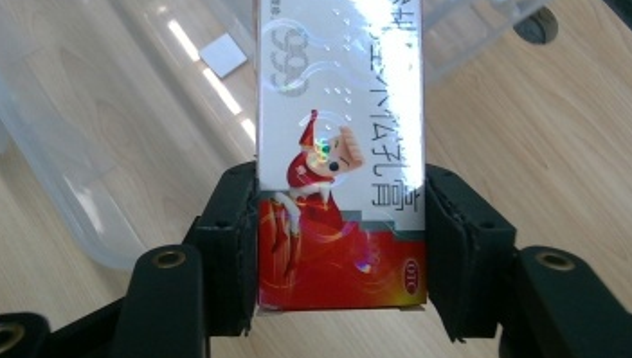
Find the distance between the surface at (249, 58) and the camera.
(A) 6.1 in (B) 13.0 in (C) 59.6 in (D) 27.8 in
B

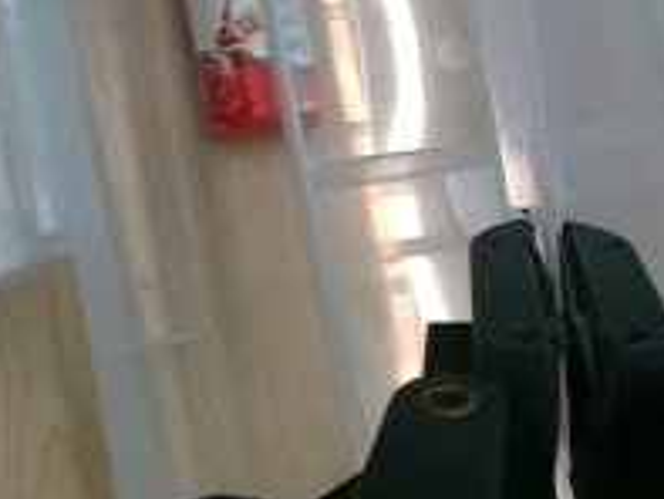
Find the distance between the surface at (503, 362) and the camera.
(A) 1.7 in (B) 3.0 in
B

